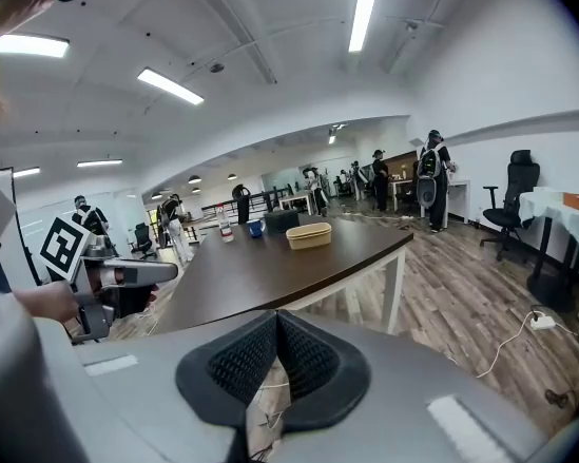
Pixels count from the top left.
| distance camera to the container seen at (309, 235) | 0.58 metres. |
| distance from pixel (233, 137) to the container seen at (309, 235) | 3.77 metres. |
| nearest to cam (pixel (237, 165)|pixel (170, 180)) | Pixel (170, 180). |
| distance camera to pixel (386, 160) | 4.28 metres. |
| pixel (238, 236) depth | 0.99 metres. |
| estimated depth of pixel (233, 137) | 3.29 metres. |
